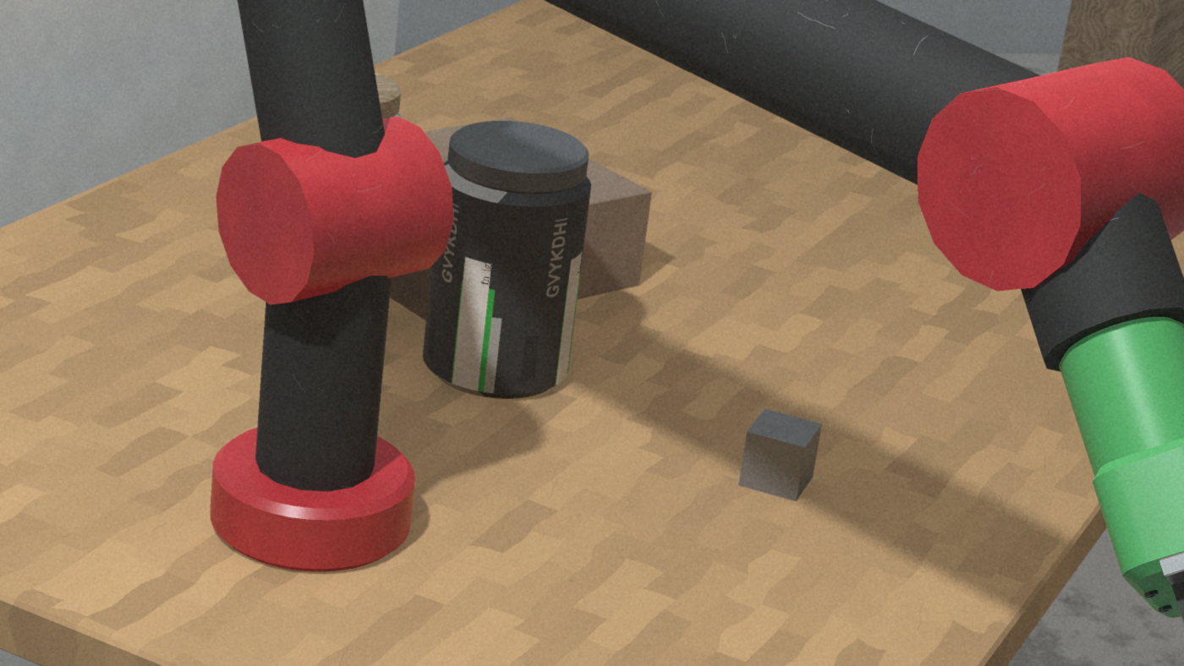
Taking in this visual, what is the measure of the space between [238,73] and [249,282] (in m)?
0.86

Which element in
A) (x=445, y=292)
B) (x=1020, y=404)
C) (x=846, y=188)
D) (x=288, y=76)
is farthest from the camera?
(x=846, y=188)

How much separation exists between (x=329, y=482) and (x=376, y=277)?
0.350 ft

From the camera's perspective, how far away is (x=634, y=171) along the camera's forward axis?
68.58 inches

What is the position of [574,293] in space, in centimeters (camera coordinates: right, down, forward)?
(-1.0, -2.2, 138.3)

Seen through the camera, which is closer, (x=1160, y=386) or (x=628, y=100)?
(x=1160, y=386)

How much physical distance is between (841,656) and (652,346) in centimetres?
34.3

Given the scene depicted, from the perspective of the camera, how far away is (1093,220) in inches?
34.82

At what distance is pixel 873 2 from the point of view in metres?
0.97

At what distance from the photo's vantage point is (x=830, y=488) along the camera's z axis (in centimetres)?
133.4

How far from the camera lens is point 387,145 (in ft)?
3.77

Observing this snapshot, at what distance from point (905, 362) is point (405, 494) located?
1.346 ft

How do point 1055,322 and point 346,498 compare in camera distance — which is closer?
point 1055,322

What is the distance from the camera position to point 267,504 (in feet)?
3.86

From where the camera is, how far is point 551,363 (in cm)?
138.5

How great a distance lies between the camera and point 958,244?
0.92 meters

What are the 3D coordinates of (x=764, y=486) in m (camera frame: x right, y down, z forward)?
(0.093, 0.082, 1.318)
